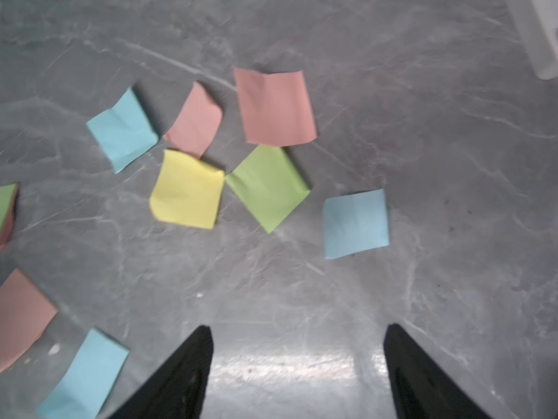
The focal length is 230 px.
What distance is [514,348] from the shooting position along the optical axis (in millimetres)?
191

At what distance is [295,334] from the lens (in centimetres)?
22.7

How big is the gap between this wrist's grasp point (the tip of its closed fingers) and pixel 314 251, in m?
0.14

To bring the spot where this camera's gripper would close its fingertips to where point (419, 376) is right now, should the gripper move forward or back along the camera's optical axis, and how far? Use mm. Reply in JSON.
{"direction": "back", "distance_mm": 27}

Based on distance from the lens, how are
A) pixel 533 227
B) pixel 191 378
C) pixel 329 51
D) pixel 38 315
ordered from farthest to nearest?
pixel 38 315 → pixel 329 51 → pixel 533 227 → pixel 191 378

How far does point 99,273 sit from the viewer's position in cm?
27.6

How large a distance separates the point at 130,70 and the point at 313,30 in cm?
22.8

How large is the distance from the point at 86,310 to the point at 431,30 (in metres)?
0.46

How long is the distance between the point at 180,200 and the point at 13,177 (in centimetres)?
24.0

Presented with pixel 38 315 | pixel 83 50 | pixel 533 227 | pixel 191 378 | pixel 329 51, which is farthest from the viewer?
pixel 83 50

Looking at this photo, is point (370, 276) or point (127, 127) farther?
point (127, 127)

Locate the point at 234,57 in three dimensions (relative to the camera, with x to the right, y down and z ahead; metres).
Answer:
(-0.051, -0.163, 0.271)

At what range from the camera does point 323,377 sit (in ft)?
0.72

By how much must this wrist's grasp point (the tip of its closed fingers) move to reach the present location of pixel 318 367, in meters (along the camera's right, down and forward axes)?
(0.033, 0.089, 0.125)

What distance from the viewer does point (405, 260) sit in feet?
0.70

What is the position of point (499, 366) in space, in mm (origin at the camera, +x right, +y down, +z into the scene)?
(188, 125, 192)

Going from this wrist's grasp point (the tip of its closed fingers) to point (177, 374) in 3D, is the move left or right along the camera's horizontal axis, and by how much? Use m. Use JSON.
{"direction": "left", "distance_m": 0.035}

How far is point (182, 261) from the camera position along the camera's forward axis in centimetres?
25.8

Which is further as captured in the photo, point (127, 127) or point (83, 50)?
point (83, 50)

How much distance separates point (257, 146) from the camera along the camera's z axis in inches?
10.00

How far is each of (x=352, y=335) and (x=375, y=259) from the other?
0.07 meters

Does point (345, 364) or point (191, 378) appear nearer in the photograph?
point (191, 378)

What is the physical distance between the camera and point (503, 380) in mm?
190

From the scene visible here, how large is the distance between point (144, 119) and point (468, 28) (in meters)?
0.36

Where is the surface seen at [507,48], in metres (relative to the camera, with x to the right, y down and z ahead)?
(0.222, -0.146, 0.213)

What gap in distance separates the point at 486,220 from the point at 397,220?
7.7cm

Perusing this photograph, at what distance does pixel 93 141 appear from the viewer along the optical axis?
297 millimetres
